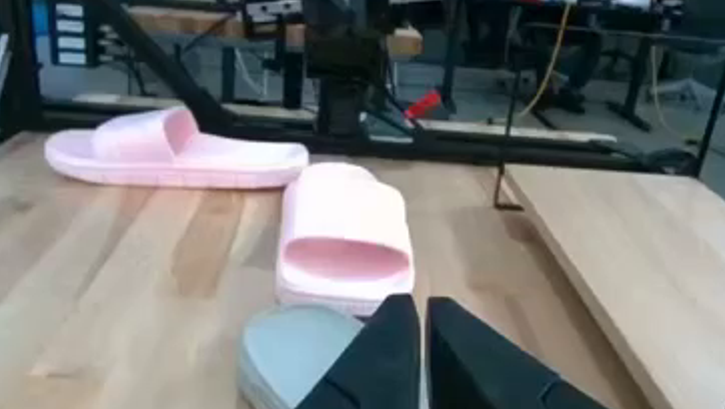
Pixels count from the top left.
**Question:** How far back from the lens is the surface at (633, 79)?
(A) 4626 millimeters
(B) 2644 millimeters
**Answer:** A

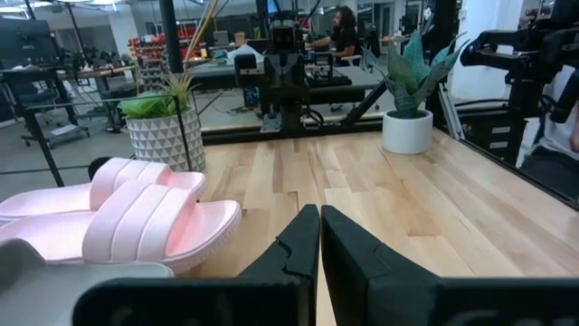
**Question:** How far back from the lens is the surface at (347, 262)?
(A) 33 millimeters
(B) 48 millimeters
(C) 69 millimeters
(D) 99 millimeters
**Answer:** C

